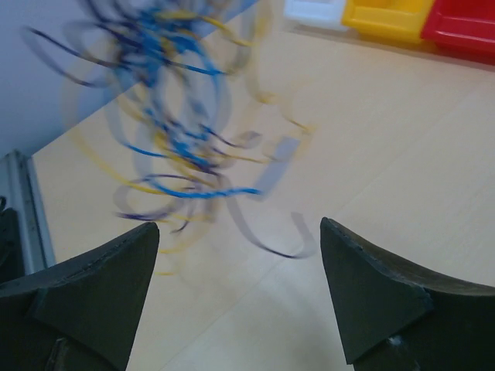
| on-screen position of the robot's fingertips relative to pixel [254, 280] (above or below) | above |
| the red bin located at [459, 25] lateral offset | right 244mm |
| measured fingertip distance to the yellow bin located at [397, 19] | 389mm |
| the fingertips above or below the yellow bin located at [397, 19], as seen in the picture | below |
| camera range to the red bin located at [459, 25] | 341mm |
